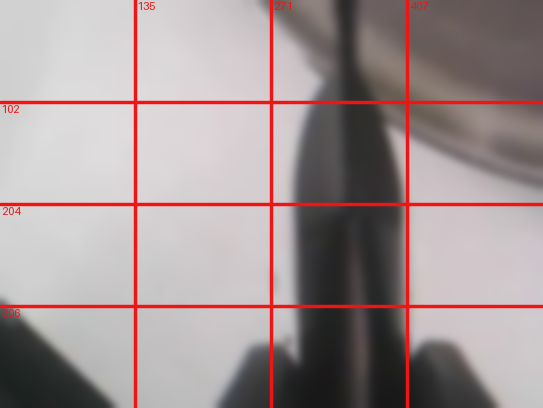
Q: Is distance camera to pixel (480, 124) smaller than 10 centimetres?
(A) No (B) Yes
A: (A) No
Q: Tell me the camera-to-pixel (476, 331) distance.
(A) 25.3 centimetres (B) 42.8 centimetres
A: (A) 25.3 centimetres
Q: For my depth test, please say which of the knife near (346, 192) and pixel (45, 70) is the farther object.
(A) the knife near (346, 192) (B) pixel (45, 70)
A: (B) pixel (45, 70)
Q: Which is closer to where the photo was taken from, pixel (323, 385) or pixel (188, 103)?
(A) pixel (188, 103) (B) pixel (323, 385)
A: (B) pixel (323, 385)
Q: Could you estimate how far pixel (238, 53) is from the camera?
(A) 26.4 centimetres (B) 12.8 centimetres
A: (A) 26.4 centimetres
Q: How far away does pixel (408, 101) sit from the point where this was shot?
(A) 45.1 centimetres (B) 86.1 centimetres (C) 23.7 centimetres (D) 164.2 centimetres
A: (C) 23.7 centimetres
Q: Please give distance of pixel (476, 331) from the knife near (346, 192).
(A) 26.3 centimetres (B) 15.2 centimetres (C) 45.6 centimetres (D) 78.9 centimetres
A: (B) 15.2 centimetres
